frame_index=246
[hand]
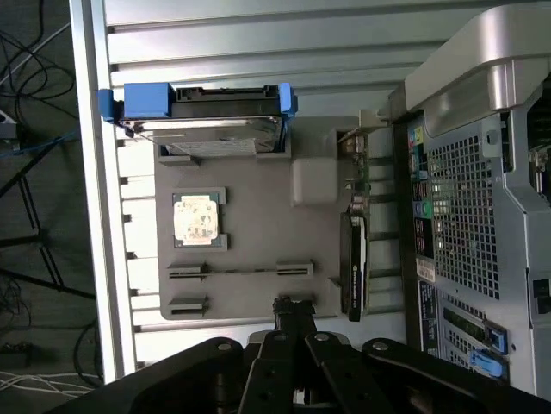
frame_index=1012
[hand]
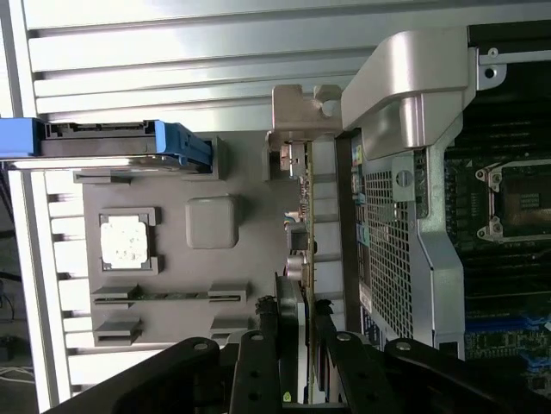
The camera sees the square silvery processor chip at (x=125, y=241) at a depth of 31.9 centimetres.
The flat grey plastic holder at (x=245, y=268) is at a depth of 33.6 centimetres.
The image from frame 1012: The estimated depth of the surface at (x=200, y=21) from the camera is 32.5 centimetres.
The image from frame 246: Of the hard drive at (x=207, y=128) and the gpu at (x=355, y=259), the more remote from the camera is the gpu.
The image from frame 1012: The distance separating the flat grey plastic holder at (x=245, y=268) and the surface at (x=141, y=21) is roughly 26.1 centimetres.
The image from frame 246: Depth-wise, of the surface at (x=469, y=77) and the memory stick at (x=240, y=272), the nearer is the surface at (x=469, y=77).
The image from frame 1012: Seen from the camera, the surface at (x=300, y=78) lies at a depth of 32.9 centimetres.
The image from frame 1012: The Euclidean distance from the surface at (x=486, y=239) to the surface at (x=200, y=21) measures 34.5 centimetres.
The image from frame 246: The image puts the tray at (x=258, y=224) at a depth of 35.4 centimetres.
